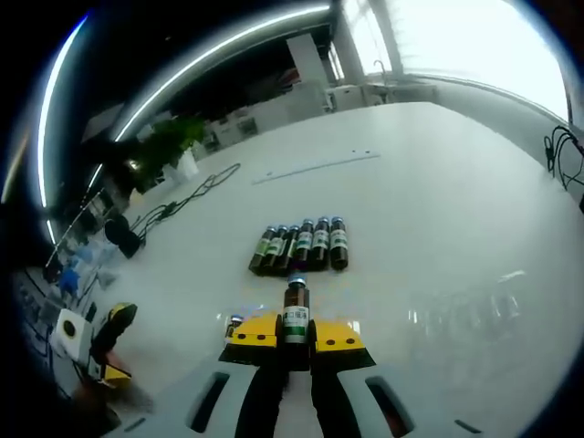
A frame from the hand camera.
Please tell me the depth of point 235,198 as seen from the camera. 415 millimetres.
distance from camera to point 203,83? 3104 millimetres.
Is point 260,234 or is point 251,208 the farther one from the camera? Point 251,208.
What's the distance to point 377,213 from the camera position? 242 millimetres.
